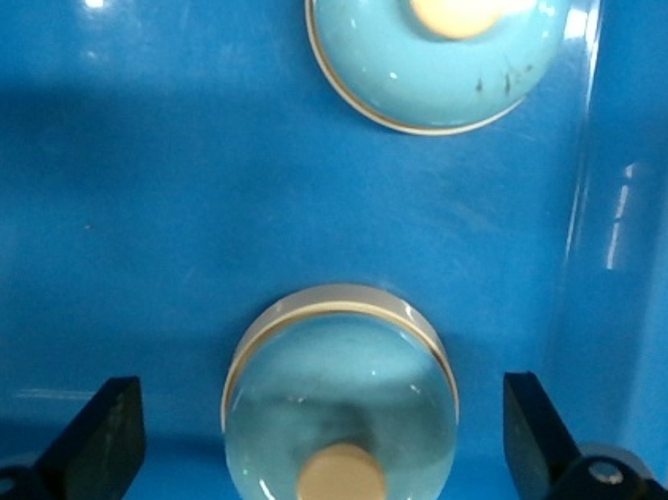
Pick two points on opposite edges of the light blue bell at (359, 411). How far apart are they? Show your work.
Actual span ≈ 5.9 cm
Opposite edges: (222, 411), (459, 411)
Apparent span = 459 − 222 = 237 px
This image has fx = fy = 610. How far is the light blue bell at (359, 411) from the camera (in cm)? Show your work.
Depth = focal length × actual span / apparent span = 610 × 5.9 / 237 = 15.2 cm
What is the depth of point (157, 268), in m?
0.170
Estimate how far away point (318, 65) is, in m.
0.147
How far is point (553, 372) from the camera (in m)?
0.173
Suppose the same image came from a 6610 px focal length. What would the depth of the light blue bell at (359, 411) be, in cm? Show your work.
Depth = focal length × actual span / apparent span = 6610 × 5.9 / 237 = 164.6 cm
